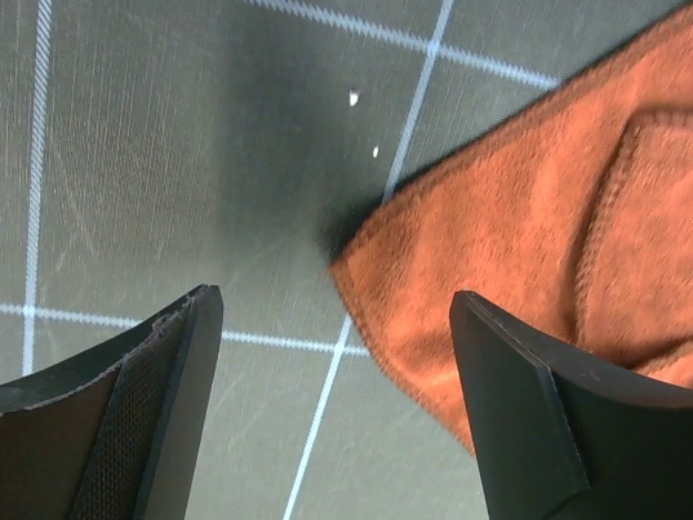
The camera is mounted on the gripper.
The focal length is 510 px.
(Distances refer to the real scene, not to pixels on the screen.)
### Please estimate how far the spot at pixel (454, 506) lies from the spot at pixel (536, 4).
~21.3 cm

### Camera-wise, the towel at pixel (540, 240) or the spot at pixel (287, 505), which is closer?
The towel at pixel (540, 240)

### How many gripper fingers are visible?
There are two gripper fingers visible.

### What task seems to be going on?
folding or picking up a cloth

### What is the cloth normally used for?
wiping or drying things

